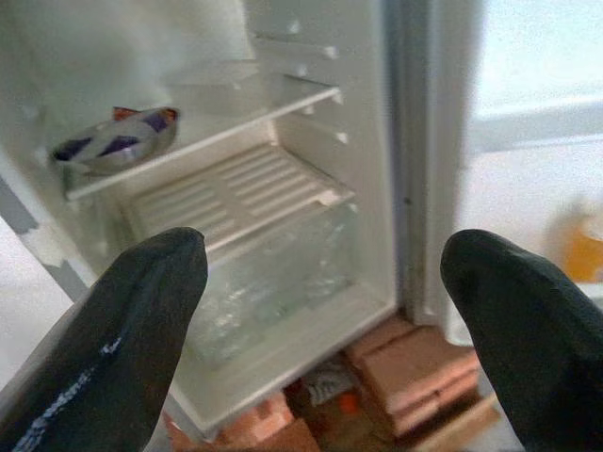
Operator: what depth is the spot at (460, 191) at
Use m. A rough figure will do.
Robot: Maybe 0.42 meters.
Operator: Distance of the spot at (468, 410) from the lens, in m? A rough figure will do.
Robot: About 0.72 meters.
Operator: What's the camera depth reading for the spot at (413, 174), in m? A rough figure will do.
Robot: Maybe 0.50 meters.
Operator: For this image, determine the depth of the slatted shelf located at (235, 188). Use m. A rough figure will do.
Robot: Maybe 0.66 meters.
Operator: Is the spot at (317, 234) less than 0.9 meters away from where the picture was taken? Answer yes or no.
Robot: Yes.
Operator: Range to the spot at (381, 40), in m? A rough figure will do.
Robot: The depth is 0.44 meters.
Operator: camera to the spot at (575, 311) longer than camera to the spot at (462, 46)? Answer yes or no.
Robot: No.
